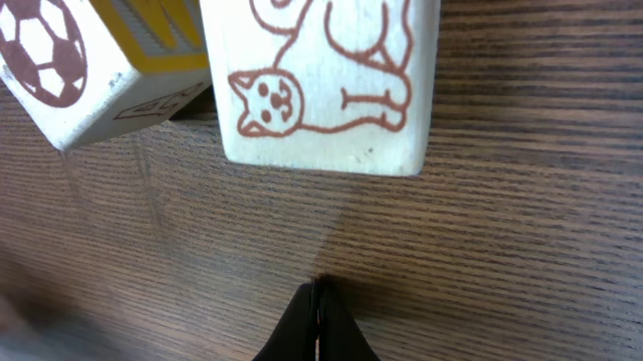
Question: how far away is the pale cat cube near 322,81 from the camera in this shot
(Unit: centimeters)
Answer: 4.2 cm

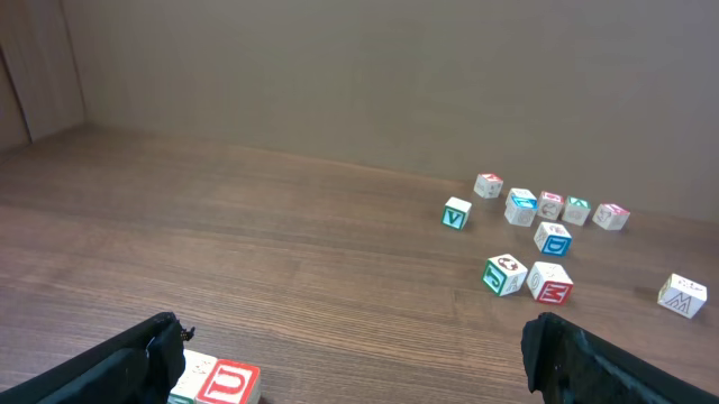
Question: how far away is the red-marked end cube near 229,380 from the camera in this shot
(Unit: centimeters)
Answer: 23.2 cm

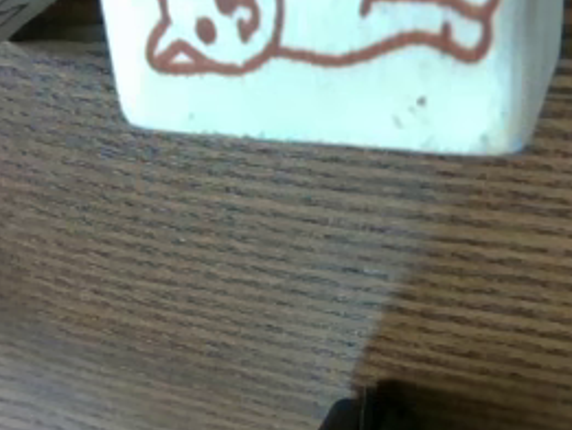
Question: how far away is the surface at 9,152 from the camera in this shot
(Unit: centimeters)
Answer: 10.5 cm

